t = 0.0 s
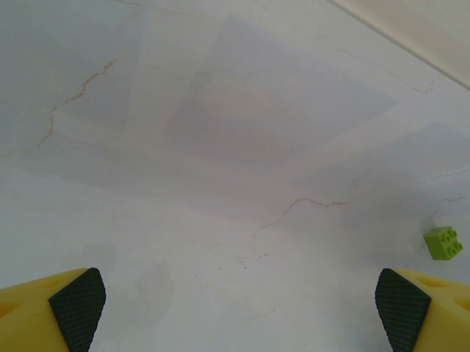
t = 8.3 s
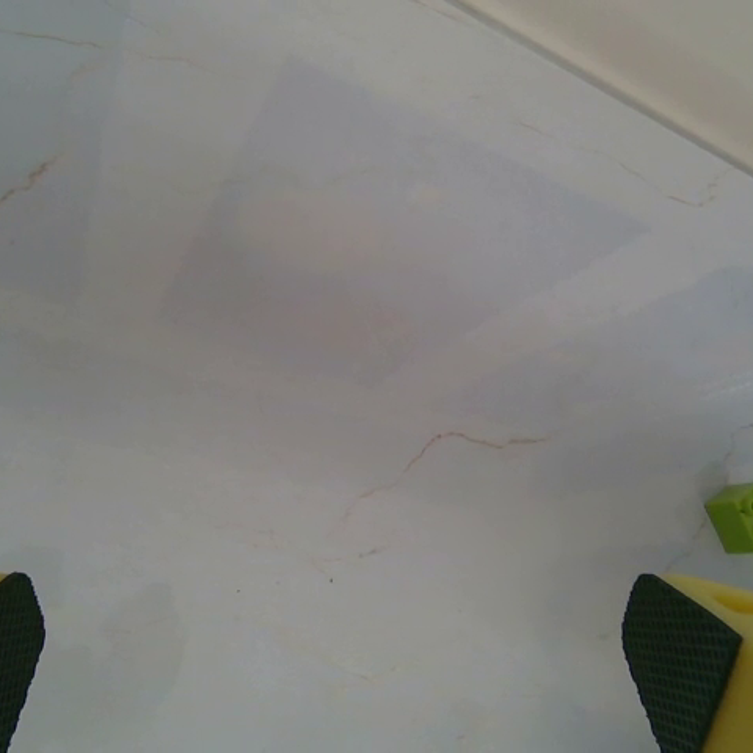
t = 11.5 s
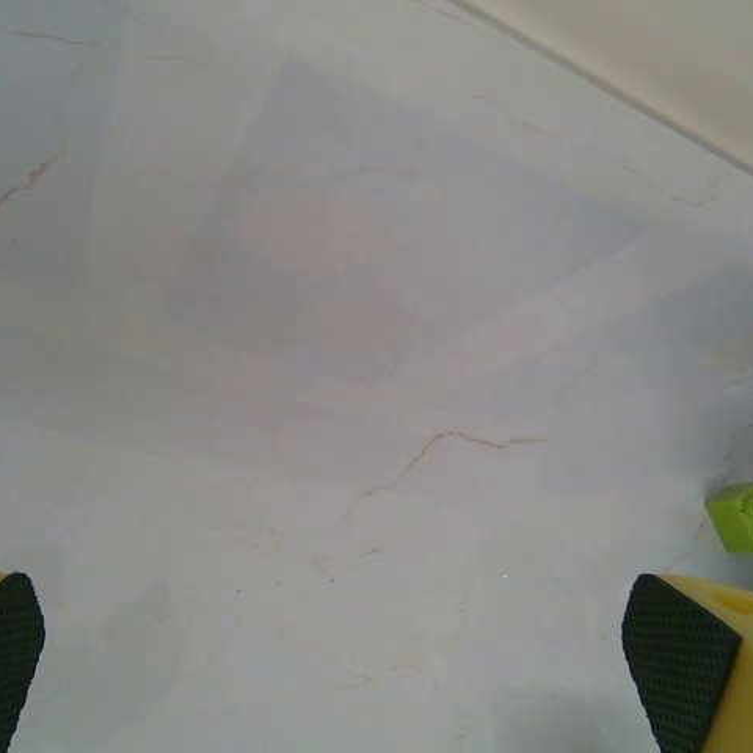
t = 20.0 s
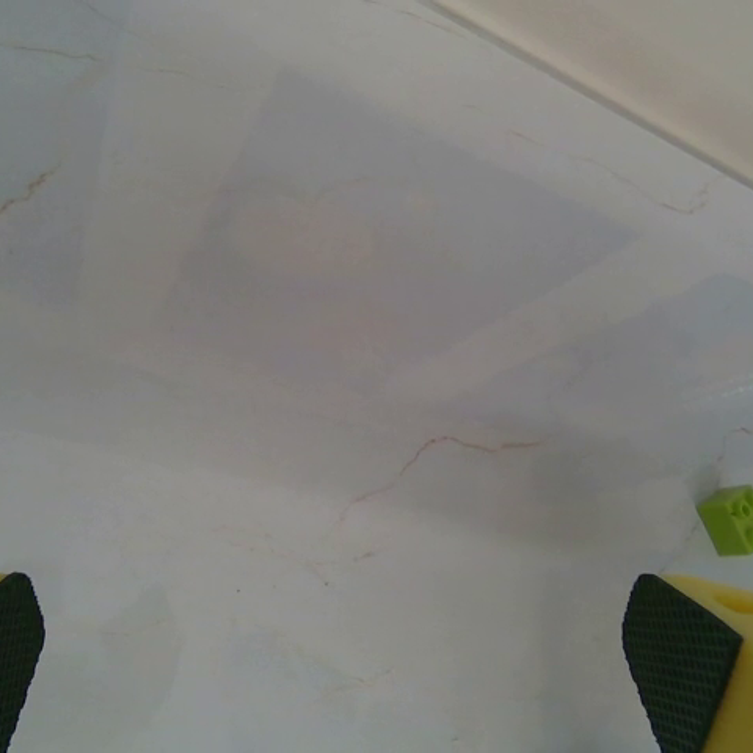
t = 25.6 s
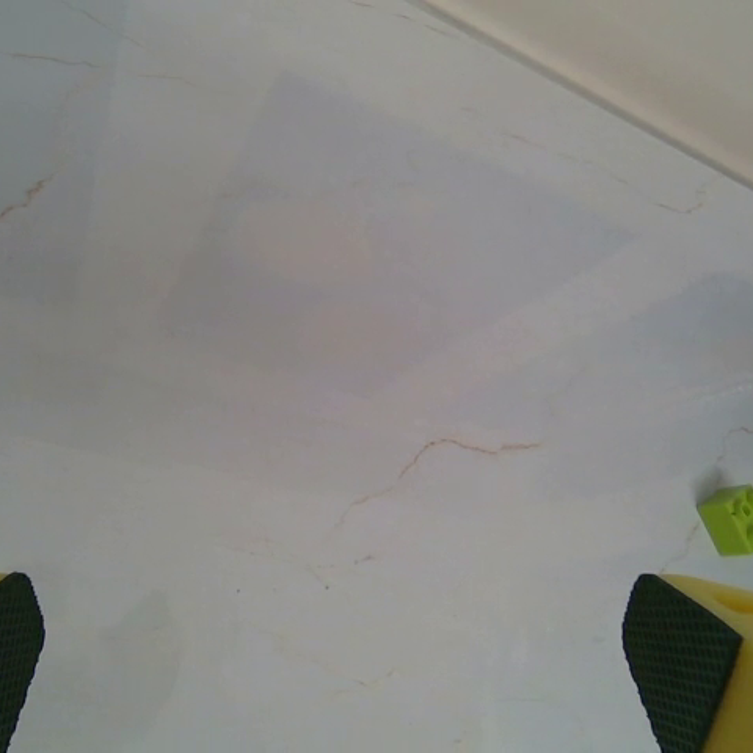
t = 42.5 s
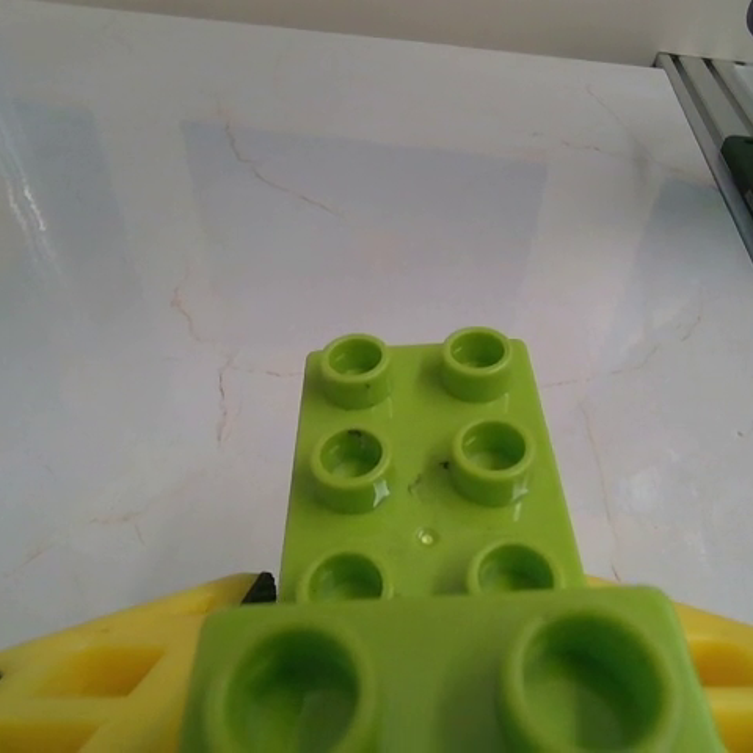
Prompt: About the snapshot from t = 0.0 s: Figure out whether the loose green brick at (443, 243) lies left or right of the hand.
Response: Right.

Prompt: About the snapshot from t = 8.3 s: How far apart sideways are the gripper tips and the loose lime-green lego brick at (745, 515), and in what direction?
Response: Right: 24.2cm.

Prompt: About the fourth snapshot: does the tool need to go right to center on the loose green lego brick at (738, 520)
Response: Yes.

